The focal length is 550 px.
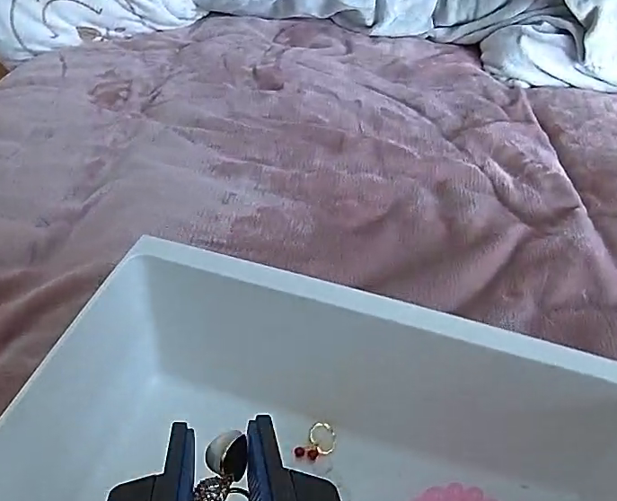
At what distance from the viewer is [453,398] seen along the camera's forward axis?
0.270m

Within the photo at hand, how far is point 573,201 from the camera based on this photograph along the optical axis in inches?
19.99

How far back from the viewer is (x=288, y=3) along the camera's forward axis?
781 mm

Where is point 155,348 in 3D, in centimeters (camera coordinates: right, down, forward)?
(-9.0, 5.8, 31.4)

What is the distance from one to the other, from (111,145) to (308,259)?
0.238 metres

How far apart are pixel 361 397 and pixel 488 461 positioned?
87 mm

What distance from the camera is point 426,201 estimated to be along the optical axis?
0.500 m

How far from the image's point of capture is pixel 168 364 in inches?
12.61

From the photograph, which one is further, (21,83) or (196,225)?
(21,83)

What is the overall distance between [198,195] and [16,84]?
0.342 meters

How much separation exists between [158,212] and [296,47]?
0.428 meters

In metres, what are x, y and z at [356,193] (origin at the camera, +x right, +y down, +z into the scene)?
(0.045, -0.052, 0.500)

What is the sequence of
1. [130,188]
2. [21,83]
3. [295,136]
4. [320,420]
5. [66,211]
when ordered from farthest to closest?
1. [21,83]
2. [295,136]
3. [130,188]
4. [66,211]
5. [320,420]

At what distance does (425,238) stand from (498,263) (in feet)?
0.214

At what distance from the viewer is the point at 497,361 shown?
246 millimetres

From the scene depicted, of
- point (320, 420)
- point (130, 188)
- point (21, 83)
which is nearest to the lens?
point (320, 420)

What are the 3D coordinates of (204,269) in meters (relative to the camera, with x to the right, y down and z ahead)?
(-0.051, 0.009, 0.267)

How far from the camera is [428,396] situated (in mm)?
274

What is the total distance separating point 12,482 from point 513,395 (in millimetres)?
238

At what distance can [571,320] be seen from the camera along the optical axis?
1.256ft

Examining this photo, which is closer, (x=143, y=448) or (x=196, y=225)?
(x=143, y=448)

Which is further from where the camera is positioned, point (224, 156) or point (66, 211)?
point (224, 156)

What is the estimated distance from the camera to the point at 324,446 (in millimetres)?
302
